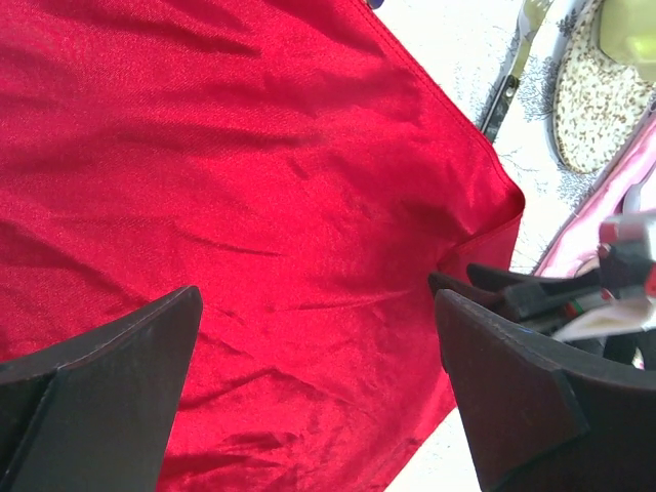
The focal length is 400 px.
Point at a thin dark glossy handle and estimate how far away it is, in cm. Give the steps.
Pixel: (495, 117)
Endpoints: (486, 136), (514, 76)
Size in pixels = √((514 - 486)² + (136 - 76)²) = 66 px
Actual size ≈ 4.8 cm
Distance = focal length · actual size / size in pixels = 400 · 4.8 / 66 = 29.1 cm
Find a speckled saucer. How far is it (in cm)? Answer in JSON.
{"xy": [602, 97], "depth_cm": 34.5}
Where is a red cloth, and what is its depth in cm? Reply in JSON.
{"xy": [258, 153], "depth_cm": 25.9}
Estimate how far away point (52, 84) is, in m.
0.211
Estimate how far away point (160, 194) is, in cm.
24.5
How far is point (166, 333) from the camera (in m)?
0.119
